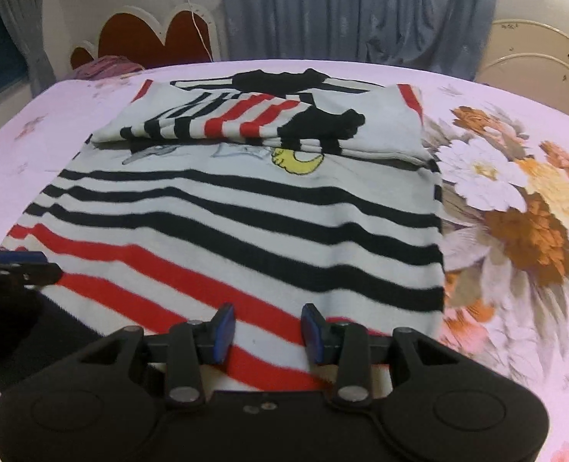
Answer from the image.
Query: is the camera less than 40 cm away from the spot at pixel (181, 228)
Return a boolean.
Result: True
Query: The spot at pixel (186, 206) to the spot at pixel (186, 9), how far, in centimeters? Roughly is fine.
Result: Approximately 175 cm
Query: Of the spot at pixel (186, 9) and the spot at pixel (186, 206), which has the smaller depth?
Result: The spot at pixel (186, 206)
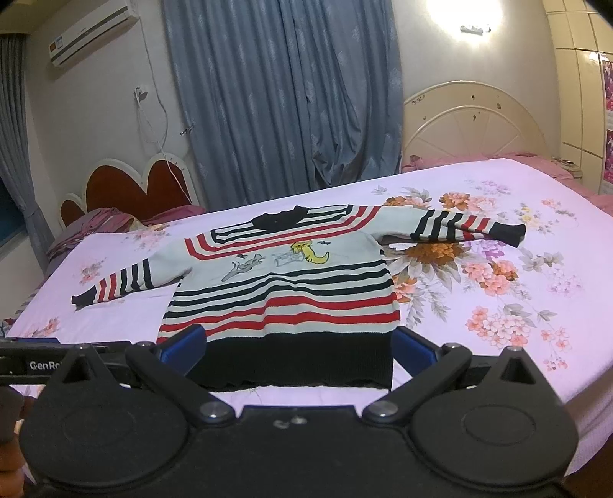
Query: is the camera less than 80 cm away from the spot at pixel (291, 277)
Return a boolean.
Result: True
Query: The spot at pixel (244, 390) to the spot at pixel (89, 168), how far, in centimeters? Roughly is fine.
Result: Approximately 227 cm
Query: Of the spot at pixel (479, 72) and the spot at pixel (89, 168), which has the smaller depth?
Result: The spot at pixel (479, 72)
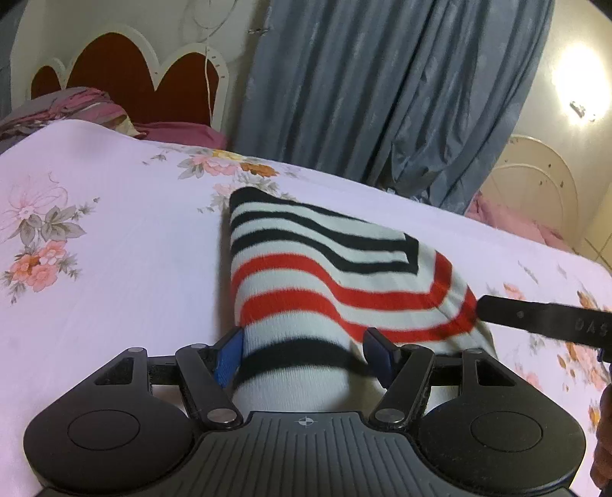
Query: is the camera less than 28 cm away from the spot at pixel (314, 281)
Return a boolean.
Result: True
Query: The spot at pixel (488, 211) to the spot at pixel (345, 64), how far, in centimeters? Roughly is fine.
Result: Approximately 117 cm
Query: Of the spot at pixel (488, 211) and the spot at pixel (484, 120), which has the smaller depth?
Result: The spot at pixel (484, 120)
